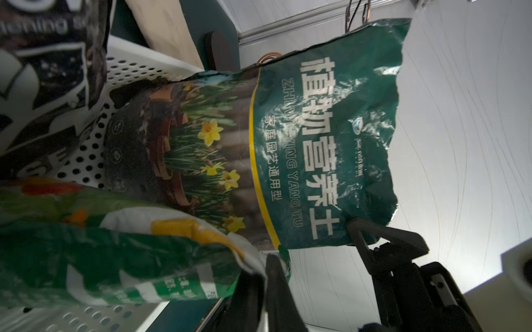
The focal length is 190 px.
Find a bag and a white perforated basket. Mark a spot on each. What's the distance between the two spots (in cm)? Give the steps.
Bag: at (257, 148), depth ≈ 17.3 cm
White perforated basket: at (135, 62), depth ≈ 18.6 cm
Offset across the image ≈ 14.7 cm
Depth offset = 18.6 - 17.3 = 1.3 cm
Distance = √(offset across the image² + depth offset²) = √(14.7² + 1.3²) = 14.8 cm
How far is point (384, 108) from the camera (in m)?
0.185
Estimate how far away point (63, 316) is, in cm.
17.6
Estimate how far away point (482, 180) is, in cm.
50.5
